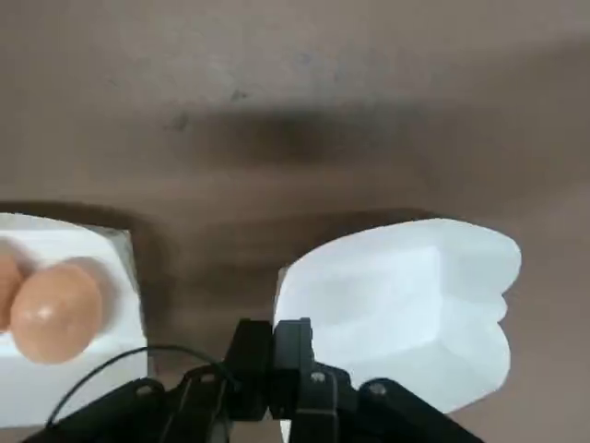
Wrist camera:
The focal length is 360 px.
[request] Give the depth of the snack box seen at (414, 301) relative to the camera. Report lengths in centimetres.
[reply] ~23.5 centimetres
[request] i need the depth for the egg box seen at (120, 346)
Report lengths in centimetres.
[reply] ~22.8 centimetres
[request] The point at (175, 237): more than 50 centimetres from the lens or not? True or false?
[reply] false
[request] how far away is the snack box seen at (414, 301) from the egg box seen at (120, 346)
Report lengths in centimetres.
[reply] ~19.4 centimetres
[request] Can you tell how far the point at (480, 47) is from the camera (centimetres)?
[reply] ~19.3 centimetres
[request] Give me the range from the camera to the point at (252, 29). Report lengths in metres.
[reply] ~0.181 metres
